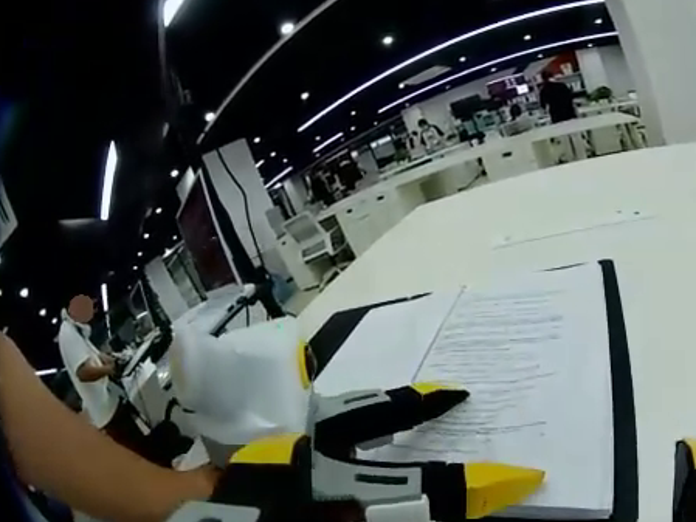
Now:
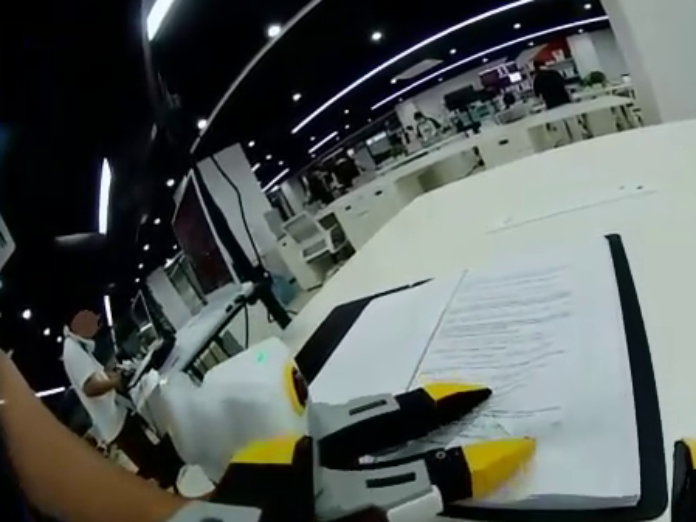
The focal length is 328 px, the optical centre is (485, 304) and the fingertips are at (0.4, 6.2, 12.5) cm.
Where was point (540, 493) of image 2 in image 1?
[523, 504]
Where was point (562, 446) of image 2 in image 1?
[546, 461]
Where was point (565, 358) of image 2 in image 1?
[553, 380]
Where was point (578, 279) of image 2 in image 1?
[570, 303]
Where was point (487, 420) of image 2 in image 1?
[478, 436]
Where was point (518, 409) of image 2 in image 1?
[507, 425]
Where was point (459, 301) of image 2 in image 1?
[456, 317]
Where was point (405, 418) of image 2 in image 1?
[395, 413]
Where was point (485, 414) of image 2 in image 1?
[477, 430]
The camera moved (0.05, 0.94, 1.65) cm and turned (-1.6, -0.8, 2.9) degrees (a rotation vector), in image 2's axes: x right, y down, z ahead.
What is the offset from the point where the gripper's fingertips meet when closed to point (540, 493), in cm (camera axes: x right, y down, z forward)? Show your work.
In image 1: (523, 504)
Lens distortion: too large to triangulate
Depth by eye ≈ 15.5 cm
Right of the camera ≈ 3.0 cm
Down from the camera ≈ 10.3 cm
From the fingertips = (right, down, depth) − fingertips = (3.0, 10.3, 15.5) − (0.4, 6.2, 12.5) = (2.6, 4.1, 3.0) cm
Between the fingers? no
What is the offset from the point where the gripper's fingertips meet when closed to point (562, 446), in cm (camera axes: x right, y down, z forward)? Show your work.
In image 1: (546, 461)
Lens distortion: too large to triangulate
Depth by eye ≈ 17.6 cm
Right of the camera ≈ 4.5 cm
Down from the camera ≈ 8.4 cm
From the fingertips = (right, down, depth) − fingertips = (4.5, 8.4, 17.6) − (0.4, 6.2, 12.5) = (4.1, 2.2, 5.1) cm
Between the fingers? no
